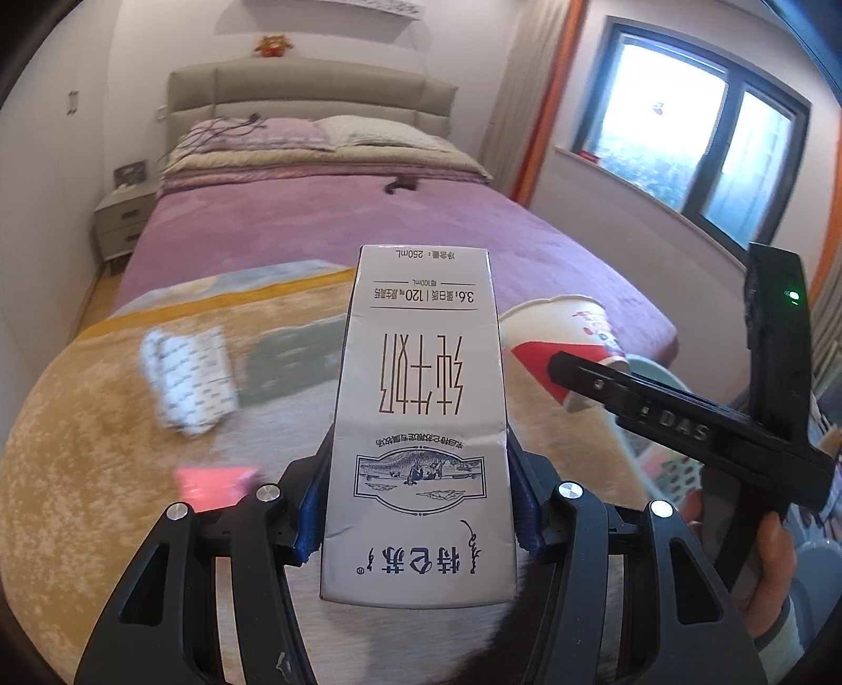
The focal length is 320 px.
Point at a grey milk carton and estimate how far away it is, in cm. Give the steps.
Position in the image: (422, 394)
Edges: (334, 426), (505, 428)
Apparent span = sqrt((505 - 334)**2 + (428 - 426)**2) = 171 px
Actual span ~ 5.2 cm
Distance from the camera = focal length * actual span / apparent span = 320 * 5.2 / 171 = 9.7 cm
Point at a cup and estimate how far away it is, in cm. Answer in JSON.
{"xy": [567, 338], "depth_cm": 18.1}
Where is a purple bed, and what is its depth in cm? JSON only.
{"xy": [314, 231], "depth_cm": 81.5}
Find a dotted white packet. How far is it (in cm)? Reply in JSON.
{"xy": [190, 384], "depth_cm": 17.7}
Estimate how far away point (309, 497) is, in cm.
7.4
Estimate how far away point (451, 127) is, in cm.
205.5
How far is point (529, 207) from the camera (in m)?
2.16
